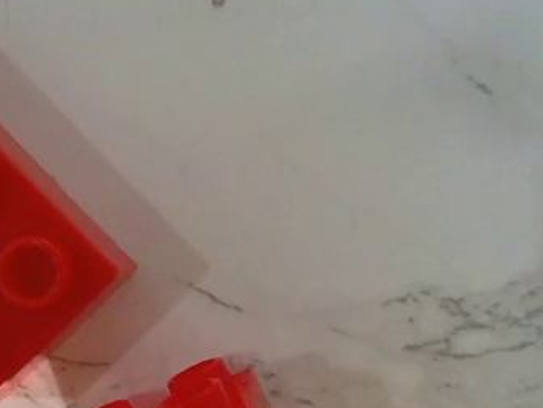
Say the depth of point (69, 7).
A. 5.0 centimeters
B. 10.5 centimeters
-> B.
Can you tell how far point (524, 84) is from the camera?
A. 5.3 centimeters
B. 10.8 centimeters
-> B.
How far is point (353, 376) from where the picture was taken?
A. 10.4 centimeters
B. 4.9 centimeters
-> A.
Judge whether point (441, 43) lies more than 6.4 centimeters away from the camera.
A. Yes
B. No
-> A.
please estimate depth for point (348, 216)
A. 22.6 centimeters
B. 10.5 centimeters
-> B.
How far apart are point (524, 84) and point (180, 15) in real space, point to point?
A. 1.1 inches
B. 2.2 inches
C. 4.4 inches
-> B.
